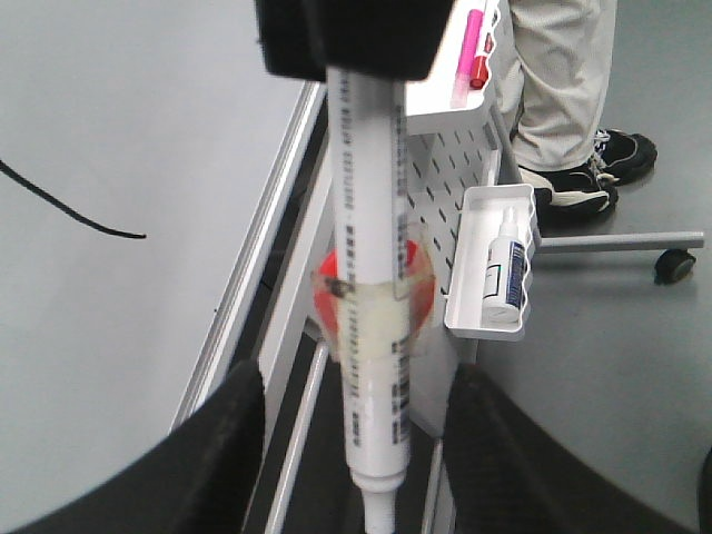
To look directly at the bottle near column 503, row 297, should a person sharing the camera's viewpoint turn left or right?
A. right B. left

A

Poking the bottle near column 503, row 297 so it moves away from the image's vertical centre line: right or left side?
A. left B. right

A

